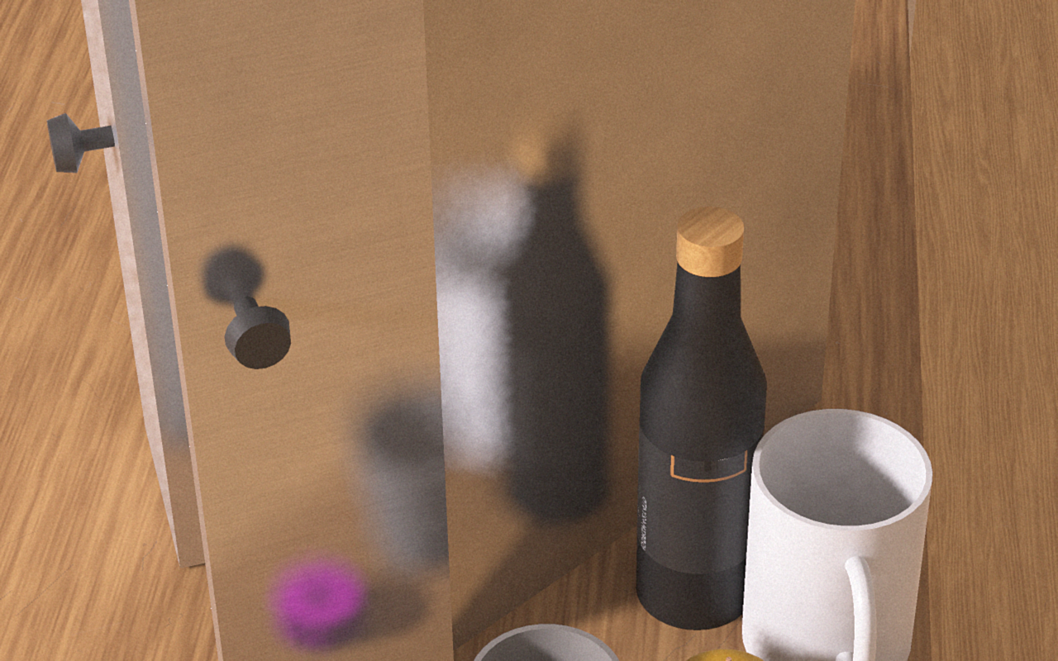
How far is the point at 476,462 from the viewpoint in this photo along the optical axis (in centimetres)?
115.6

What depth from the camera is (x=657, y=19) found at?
1092 mm

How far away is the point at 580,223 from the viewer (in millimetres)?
1124

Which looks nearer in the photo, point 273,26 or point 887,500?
point 273,26

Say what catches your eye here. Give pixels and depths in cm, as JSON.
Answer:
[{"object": "bottle", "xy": [699, 435], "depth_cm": 114.5}]

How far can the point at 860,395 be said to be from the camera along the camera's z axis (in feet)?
4.477

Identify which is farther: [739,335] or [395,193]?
[739,335]

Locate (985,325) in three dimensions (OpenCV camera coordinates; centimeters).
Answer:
(44.2, -0.5, 237.8)

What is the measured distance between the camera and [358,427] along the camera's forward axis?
109.1 cm

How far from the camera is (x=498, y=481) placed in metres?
1.177

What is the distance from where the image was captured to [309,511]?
1.112 meters

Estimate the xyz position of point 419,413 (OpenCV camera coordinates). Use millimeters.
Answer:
(-49, 37, 1099)

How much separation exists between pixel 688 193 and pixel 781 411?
0.673 ft

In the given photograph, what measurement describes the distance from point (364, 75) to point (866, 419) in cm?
33.8

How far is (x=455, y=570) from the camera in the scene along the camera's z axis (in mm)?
1187

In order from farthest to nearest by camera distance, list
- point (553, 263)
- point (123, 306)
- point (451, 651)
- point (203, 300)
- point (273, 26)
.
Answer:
point (123, 306) > point (451, 651) > point (553, 263) > point (203, 300) > point (273, 26)

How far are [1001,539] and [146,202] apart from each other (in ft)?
3.984

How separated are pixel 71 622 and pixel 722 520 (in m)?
0.334
